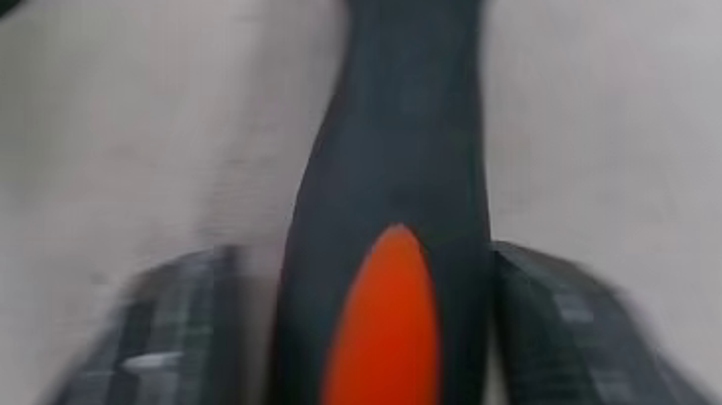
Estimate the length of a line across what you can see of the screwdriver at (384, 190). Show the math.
Physical size ~ 2.2 cm
Edges: (302, 179), (487, 205)
Apparent size = sqrt((487 - 302)**2 + (205 - 179)**2) = 187 px
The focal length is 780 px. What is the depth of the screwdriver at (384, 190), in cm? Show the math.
Distance = focal length * physical size / apparent size = 780 * 2.2 / 187 = 9.2 cm
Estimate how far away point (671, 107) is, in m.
0.114
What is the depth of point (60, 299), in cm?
10.6
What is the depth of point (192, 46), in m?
0.113
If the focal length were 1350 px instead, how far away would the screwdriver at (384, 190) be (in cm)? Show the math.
Distance = focal length * physical size / apparent size = 1350 * 2.2 / 187 = 15.9 cm
